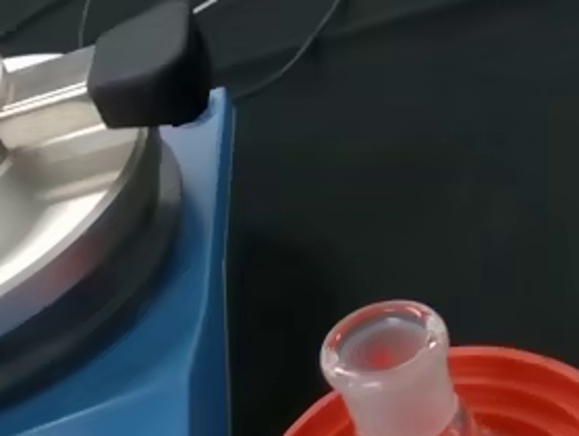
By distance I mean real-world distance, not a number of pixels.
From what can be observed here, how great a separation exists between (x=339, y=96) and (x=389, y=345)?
0.265 meters

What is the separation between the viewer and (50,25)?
2.145ft

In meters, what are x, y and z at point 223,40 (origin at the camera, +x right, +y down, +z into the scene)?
(-0.031, -0.082, 0.585)

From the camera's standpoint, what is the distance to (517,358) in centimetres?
30.9

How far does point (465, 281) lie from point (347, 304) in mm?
39

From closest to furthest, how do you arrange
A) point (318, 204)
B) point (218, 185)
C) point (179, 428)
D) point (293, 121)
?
point (179, 428) < point (218, 185) < point (318, 204) < point (293, 121)

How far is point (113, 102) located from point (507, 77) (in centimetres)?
20.1

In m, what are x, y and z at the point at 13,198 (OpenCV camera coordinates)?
(-0.076, -0.005, 0.347)

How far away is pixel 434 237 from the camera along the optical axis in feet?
1.406

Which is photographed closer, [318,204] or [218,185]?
[218,185]

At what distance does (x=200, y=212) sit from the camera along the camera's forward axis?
1.252 feet

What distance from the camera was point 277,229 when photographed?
460mm

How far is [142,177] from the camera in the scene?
0.352 meters

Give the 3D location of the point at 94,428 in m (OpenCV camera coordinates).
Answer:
(-0.048, 0.052, 0.315)

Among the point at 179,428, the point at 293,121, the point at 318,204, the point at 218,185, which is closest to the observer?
the point at 179,428

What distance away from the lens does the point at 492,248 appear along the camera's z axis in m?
0.415

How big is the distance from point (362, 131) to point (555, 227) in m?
0.104

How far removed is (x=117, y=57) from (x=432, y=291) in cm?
13.1

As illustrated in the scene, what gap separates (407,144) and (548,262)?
0.092 m

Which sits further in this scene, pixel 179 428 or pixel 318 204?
pixel 318 204

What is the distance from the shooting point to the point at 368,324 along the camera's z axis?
0.875 ft

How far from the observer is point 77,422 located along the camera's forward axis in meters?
0.317
